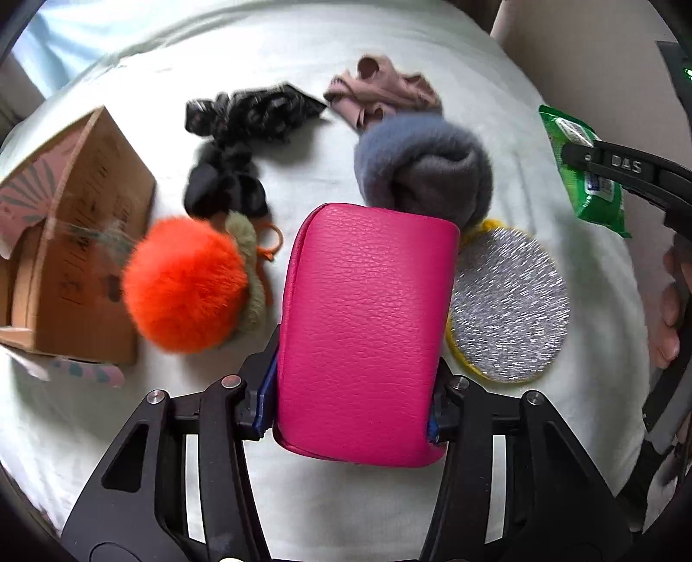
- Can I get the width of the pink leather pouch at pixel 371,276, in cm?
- 5.2 centimeters
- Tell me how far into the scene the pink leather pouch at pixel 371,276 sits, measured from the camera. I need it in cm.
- 8.2 centimeters
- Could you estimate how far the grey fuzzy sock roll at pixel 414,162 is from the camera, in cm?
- 11.7 centimeters
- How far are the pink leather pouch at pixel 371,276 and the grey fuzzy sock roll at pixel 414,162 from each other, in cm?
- 6.9 centimeters
